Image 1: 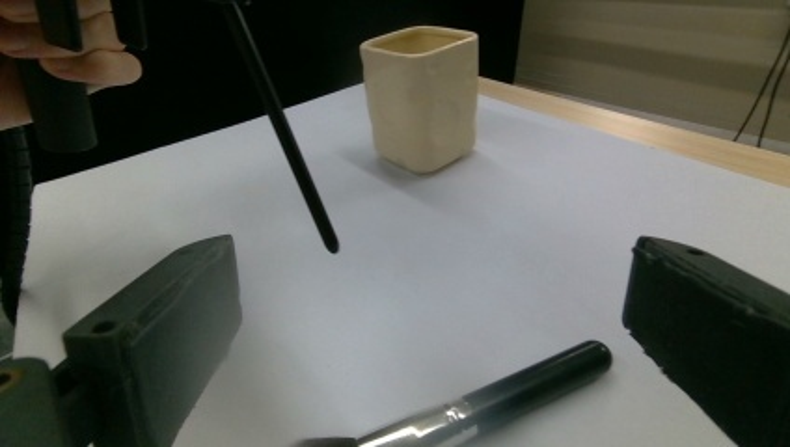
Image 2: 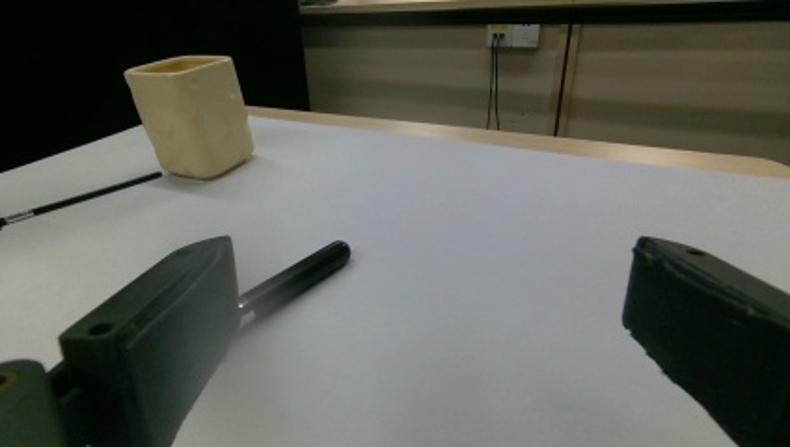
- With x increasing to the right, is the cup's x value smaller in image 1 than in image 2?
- no
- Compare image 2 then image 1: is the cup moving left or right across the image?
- right
